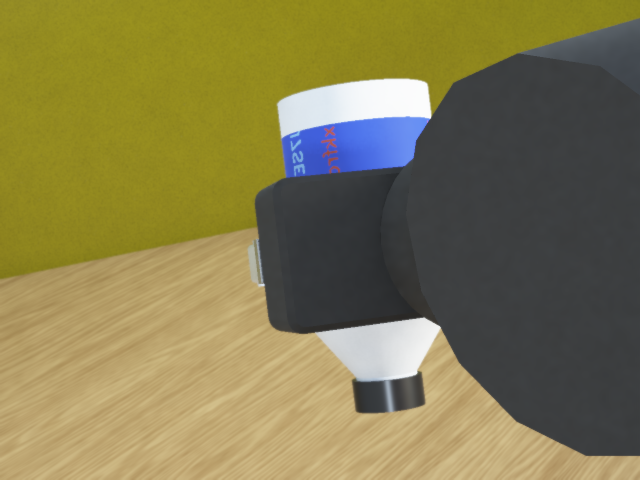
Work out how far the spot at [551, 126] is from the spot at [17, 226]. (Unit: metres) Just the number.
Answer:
2.698
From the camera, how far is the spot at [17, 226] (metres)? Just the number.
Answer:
2.743
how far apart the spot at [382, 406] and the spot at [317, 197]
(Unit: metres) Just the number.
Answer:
0.132
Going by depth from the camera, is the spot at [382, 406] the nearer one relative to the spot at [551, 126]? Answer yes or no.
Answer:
No.
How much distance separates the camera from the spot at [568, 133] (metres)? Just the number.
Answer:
0.182
